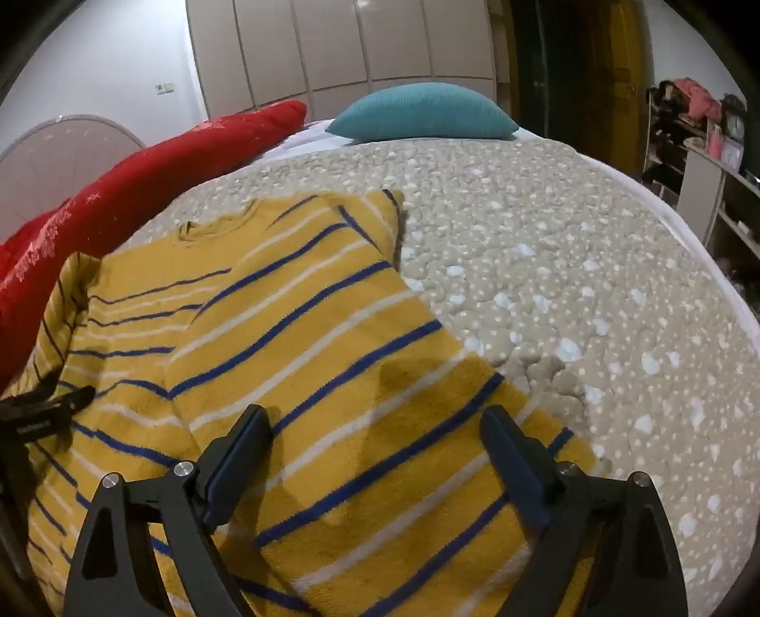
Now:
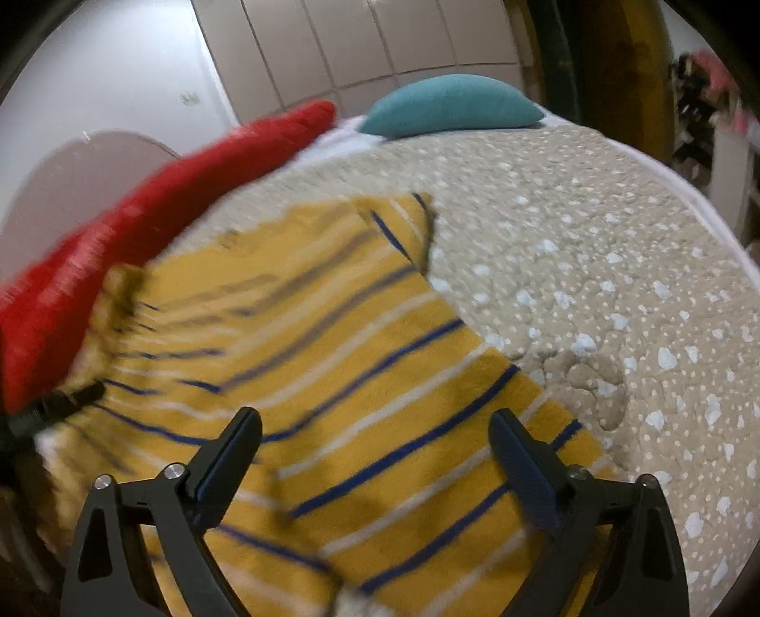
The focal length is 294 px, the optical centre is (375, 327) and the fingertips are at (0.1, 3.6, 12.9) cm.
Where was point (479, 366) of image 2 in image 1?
[460, 374]
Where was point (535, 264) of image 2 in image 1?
[512, 267]
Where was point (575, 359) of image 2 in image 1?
[560, 364]
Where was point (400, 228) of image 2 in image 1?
[371, 225]
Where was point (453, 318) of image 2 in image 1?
[431, 319]
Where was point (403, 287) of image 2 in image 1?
[378, 283]
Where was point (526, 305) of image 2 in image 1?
[505, 308]
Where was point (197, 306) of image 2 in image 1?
[149, 301]
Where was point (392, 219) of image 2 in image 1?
[362, 215]
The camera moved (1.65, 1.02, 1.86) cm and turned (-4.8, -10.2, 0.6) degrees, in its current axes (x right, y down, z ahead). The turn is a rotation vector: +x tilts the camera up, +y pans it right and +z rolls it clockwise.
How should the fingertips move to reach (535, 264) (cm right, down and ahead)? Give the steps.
In image 1: (512, 267)
Lens distortion: too large to triangulate
Depth ~ 19.2 cm
Right of the camera ~ 11.9 cm
Down from the camera ~ -4.7 cm
From the fingertips = (right, down, depth) - fingertips = (11.9, -4.7, 19.2) - (0.1, 3.6, 12.9) = (11.8, -8.3, 6.3) cm
Would the fingertips close on that exact spot? no
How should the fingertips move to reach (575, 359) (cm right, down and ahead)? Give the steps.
In image 1: (560, 364)
Lens distortion: too large to triangulate
Depth ~ 13.5 cm
Right of the camera ~ 11.2 cm
Down from the camera ~ 1.8 cm
From the fingertips = (right, down, depth) - fingertips = (11.2, 1.8, 13.5) - (0.1, 3.6, 12.9) = (11.1, -1.8, 0.6) cm
Would the fingertips close on that exact spot? no
